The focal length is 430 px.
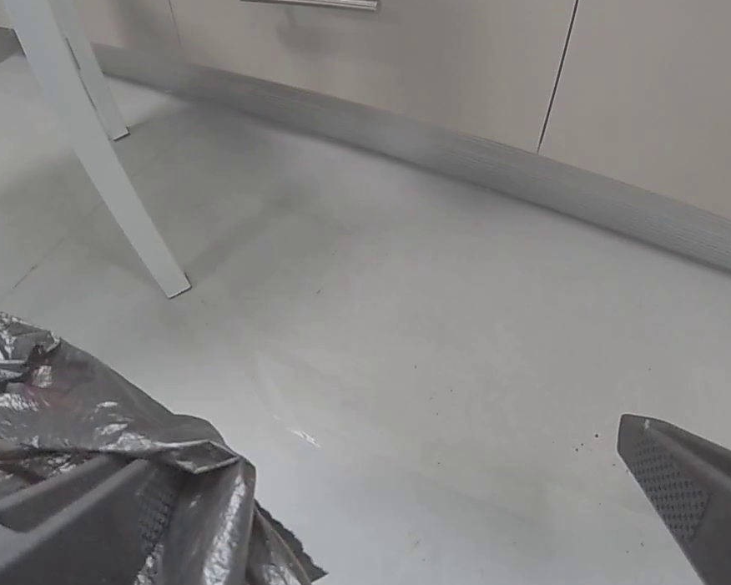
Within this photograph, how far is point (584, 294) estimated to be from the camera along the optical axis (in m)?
0.406

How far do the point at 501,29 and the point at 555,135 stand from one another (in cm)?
10.5

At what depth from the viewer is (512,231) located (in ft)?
1.503

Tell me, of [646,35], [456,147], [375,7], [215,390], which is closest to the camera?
[646,35]

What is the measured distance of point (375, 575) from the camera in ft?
0.941

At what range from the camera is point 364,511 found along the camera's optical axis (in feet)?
1.025

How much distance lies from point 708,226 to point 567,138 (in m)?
0.210

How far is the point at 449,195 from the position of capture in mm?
492

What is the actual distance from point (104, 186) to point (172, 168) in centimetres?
26.1

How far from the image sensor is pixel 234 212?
489 millimetres

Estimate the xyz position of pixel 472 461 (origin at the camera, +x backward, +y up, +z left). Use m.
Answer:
(-0.328, -0.134, -0.081)

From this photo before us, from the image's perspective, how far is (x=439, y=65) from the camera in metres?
0.338

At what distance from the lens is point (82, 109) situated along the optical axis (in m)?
0.248

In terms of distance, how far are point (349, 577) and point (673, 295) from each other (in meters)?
0.404

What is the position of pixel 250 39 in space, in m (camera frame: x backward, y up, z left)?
(-0.413, 0.269, 0.131)

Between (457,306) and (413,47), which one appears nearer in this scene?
(413,47)

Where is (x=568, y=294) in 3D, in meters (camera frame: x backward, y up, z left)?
(-0.408, -0.006, -0.203)

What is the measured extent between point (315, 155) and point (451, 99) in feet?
0.759

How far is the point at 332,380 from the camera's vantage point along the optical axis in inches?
14.65

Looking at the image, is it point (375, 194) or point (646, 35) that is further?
point (375, 194)

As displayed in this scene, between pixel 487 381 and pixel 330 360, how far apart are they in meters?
0.136

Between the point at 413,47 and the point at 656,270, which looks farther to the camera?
the point at 656,270

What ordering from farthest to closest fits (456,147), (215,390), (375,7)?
(456,147) > (215,390) > (375,7)
